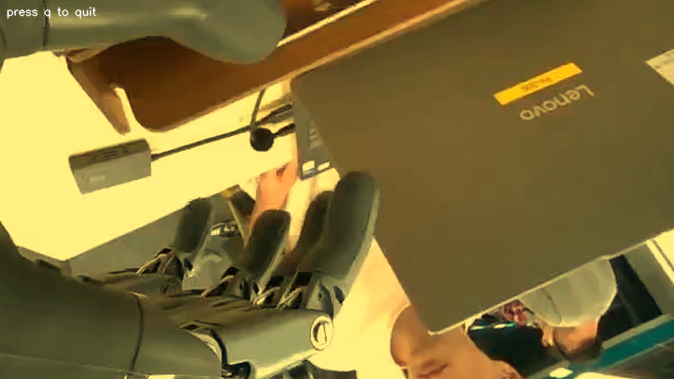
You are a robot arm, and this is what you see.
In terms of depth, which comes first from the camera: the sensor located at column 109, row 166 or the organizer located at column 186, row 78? the organizer
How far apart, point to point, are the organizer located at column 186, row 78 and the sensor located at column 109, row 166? 28.2 cm
